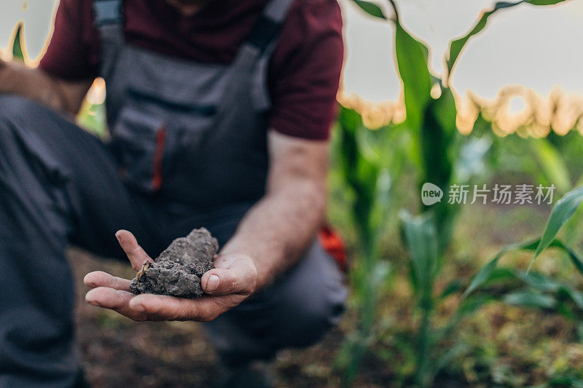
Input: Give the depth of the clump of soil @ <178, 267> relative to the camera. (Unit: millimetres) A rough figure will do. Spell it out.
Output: six hundred seventy-seven millimetres
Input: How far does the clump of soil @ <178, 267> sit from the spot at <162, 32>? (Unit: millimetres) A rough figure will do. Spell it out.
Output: four hundred thirty-six millimetres
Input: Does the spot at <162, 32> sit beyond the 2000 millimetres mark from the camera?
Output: no
